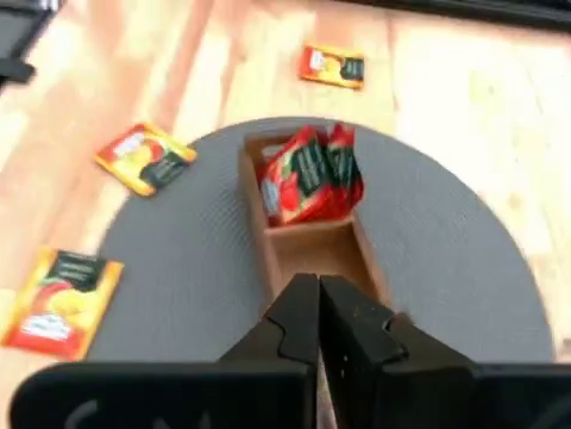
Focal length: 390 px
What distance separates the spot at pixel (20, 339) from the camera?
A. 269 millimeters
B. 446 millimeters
A.
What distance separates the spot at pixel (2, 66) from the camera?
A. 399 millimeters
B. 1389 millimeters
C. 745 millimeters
A.
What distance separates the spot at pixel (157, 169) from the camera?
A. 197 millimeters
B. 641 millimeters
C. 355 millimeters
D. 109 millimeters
C.
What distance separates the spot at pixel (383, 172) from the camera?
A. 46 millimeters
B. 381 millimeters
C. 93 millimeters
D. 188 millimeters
B.
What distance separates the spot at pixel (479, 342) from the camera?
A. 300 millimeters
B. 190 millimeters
A.
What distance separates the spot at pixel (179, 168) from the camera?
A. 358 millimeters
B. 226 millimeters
A.
